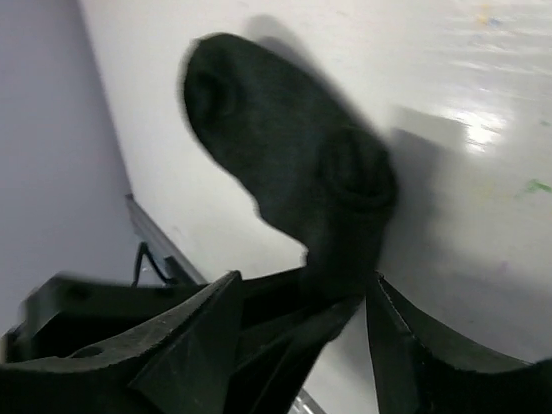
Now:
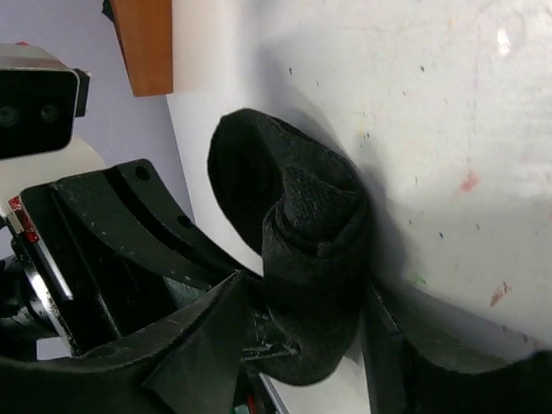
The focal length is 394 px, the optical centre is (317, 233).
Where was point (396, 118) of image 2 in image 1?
out of view
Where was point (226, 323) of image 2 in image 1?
on the gripper
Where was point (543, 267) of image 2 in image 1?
out of view
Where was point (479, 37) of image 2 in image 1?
out of view
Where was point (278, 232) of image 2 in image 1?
moved
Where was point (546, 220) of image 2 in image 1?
out of view
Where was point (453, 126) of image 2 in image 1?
out of view
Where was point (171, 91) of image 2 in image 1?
out of view
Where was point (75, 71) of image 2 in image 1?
out of view
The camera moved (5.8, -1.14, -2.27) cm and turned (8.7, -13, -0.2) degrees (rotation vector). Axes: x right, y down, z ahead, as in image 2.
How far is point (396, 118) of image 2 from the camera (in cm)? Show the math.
Match in image 1: out of view, so can't triangulate
Depth by eye ≈ 11.0 cm
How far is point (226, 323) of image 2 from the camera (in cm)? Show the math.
Match in image 1: it moves with the camera, so can't triangulate
Depth by eye ≈ 11.2 cm
